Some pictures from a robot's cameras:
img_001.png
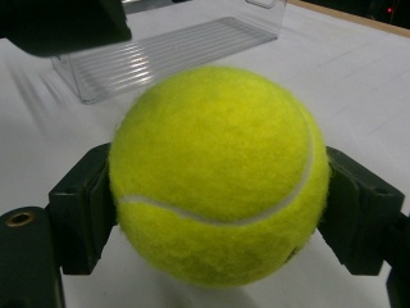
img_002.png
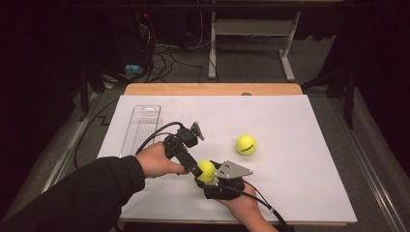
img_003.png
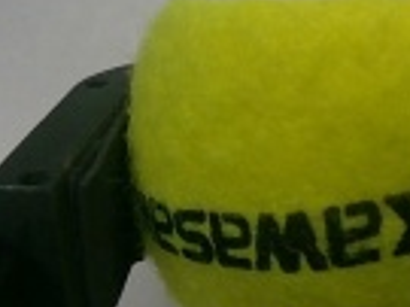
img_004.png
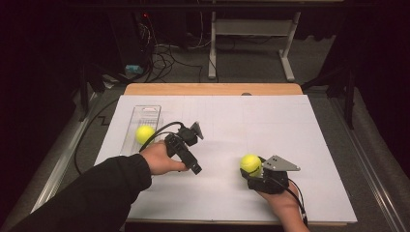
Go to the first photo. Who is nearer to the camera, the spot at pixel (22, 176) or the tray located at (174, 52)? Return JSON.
{"value": "spot at pixel (22, 176)"}

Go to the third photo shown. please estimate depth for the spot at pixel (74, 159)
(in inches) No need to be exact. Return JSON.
{"value_in": 3}

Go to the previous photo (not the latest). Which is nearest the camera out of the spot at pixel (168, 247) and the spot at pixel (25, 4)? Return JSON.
{"value": "spot at pixel (168, 247)"}

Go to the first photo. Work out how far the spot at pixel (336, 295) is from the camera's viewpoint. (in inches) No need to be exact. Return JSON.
{"value_in": 5}

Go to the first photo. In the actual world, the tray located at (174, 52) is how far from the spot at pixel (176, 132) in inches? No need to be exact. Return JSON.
{"value_in": 11}

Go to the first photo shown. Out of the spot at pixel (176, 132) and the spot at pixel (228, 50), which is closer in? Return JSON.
{"value": "spot at pixel (176, 132)"}

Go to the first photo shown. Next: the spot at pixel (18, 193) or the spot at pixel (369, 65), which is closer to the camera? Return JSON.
{"value": "spot at pixel (18, 193)"}

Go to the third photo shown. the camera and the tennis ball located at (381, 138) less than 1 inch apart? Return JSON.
{"value": false}

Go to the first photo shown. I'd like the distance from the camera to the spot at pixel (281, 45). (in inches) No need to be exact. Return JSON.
{"value_in": 13}

